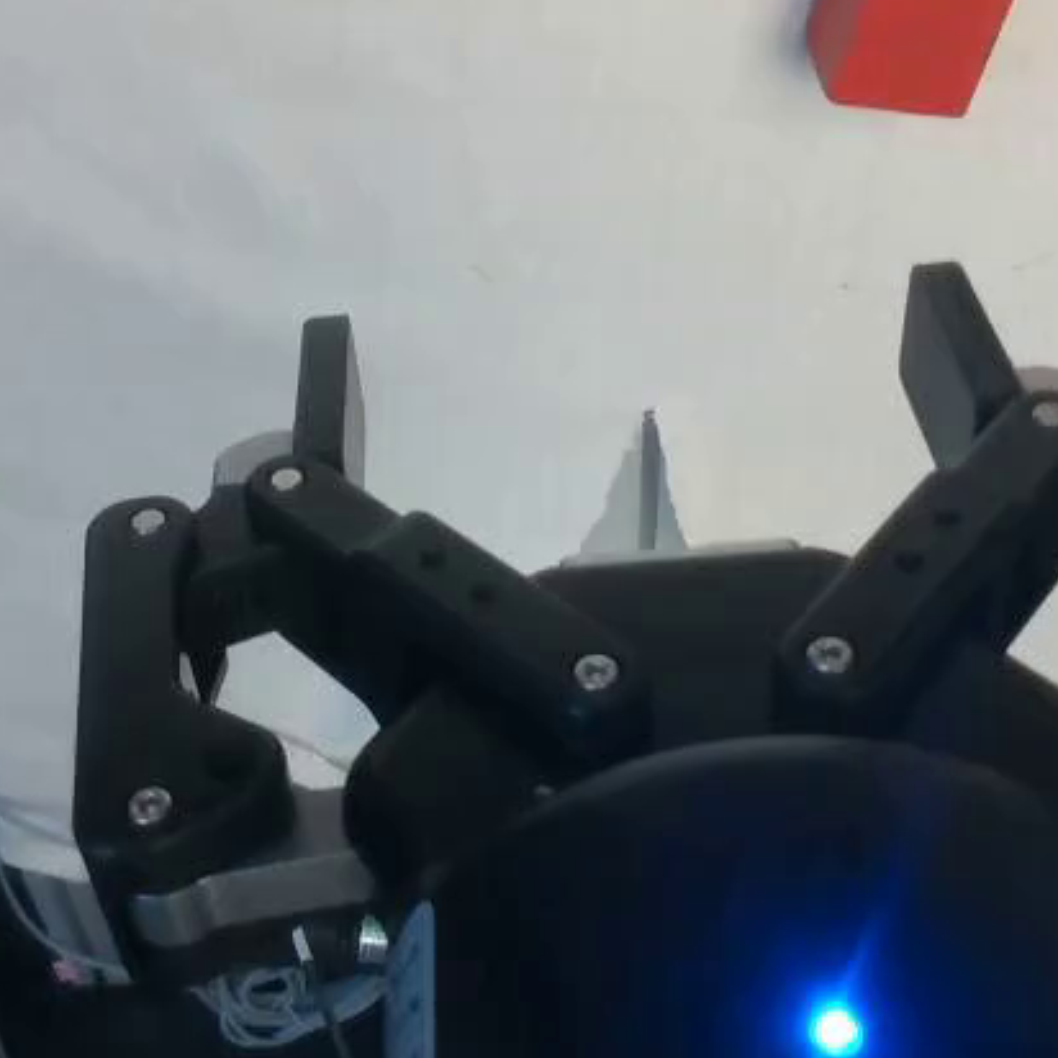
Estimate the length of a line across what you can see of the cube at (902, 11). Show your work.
Physical span: about 6.8 cm
Endpoints: (810, 0), (1002, 24)
Apparent span = sqrt((1002 - 810)^2 + (24 - 0)^2) = 193 px
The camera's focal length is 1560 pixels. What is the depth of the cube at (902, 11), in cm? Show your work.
Depth = focal length * physical span / apparent span = 1560 * 6.8 / 193 = 55.0 cm
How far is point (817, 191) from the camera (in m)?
0.62
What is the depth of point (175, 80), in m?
0.58
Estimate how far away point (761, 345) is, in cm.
67.3
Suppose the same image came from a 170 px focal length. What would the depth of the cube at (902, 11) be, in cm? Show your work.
Depth = focal length * physical span / apparent span = 170 * 6.8 / 193 = 6.0 cm
